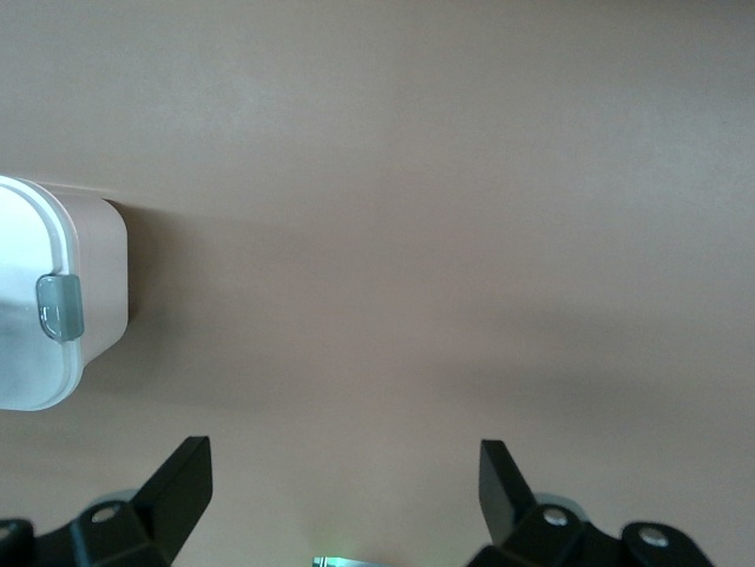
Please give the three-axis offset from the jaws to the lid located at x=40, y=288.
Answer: 308 mm to the left / 26 mm up / 271 mm forward
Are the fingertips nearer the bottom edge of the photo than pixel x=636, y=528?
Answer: no
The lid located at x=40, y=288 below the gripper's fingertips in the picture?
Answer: no
